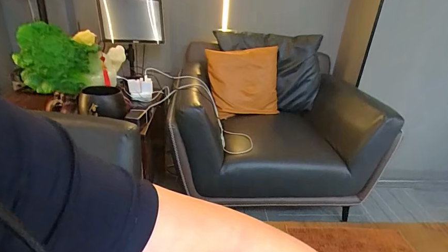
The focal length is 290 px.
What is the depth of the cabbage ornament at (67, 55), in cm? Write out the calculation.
Opposite edges: (11, 55), (117, 76)
Real size ≈ 35.7 cm
Size in pixels = sqrt((117 - 11)^2 + (76 - 55)^2) = 108 px
Depth = focal length * real size / size in pixels = 290 * 35.7 / 108 = 95.9 cm
